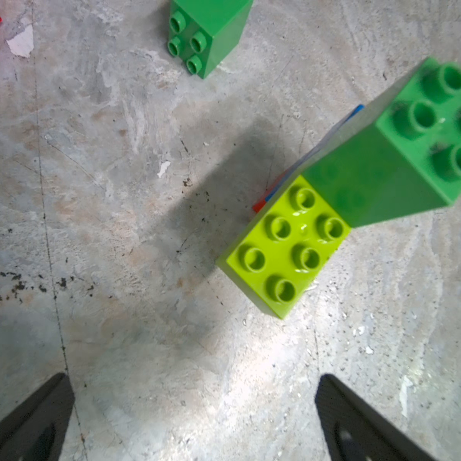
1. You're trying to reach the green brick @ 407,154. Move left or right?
Right
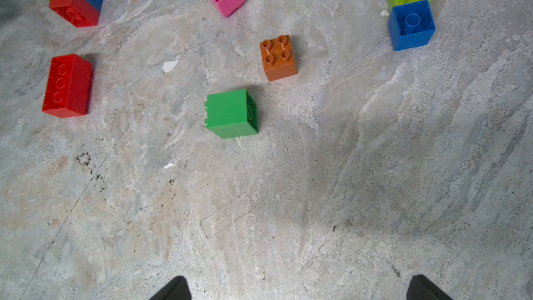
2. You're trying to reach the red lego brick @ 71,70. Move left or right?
Left
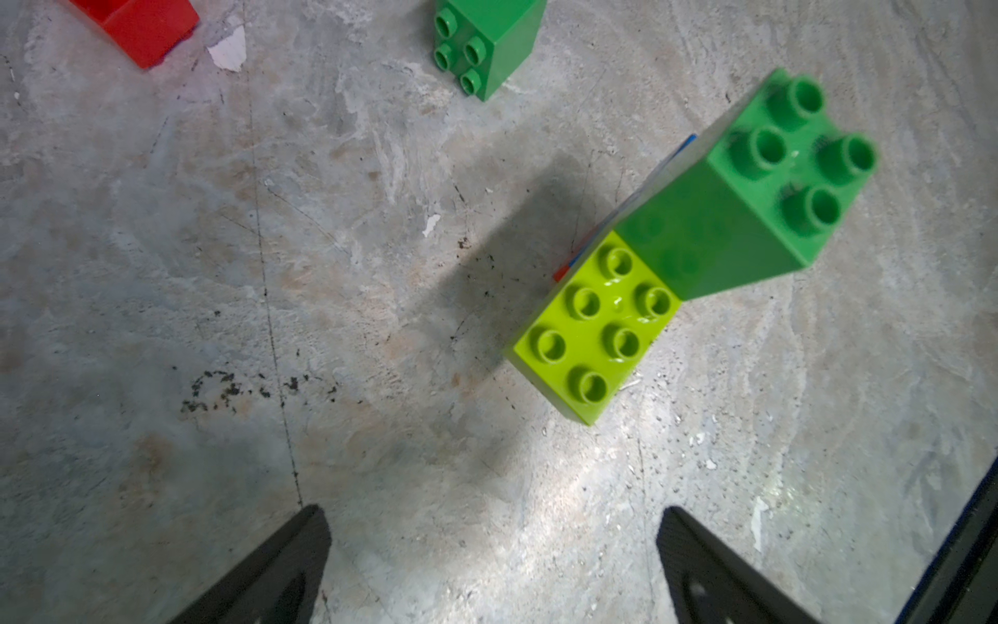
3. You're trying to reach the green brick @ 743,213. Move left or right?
Right
